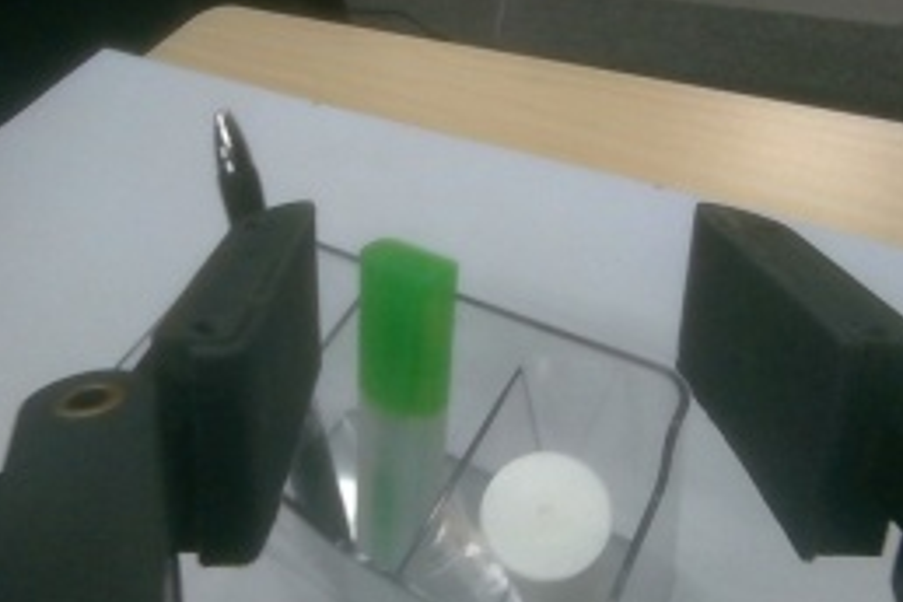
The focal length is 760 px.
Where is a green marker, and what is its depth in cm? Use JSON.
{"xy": [411, 278], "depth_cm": 17.9}
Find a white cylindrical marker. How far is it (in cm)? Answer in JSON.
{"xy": [544, 505], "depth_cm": 15.7}
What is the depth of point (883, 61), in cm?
137.5
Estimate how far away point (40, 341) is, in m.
0.345
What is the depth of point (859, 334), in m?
0.070
